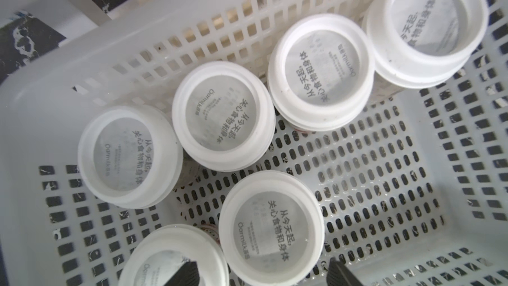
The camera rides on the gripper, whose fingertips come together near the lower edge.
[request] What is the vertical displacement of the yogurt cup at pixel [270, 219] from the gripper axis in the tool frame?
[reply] 4 mm up
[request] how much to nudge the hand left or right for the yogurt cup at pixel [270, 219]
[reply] 4 mm to the right
